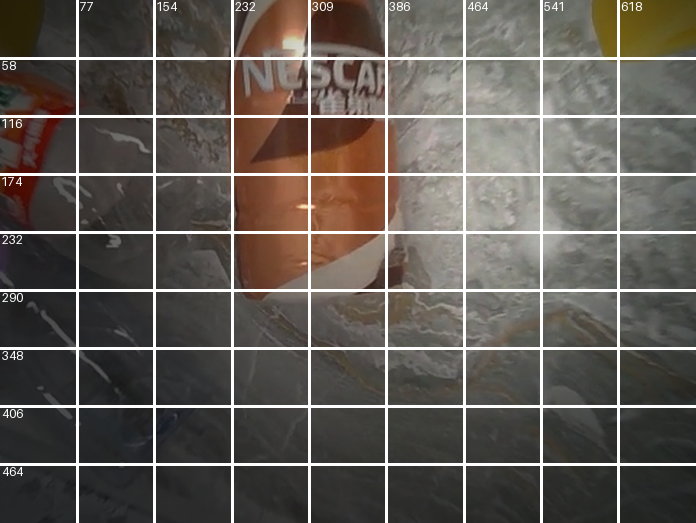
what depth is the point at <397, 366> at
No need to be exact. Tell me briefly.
Depth: 24 cm.
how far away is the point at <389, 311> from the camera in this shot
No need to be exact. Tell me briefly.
Its depth is about 23 cm.
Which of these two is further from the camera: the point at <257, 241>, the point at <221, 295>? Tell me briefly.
That's the point at <221, 295>.
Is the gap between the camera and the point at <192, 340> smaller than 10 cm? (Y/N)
N.
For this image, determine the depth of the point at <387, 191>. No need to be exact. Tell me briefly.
17 cm.
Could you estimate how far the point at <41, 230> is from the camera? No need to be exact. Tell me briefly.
The camera is 20 cm from the point at <41, 230>.
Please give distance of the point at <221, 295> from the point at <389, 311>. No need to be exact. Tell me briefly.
It comes to 7 cm.
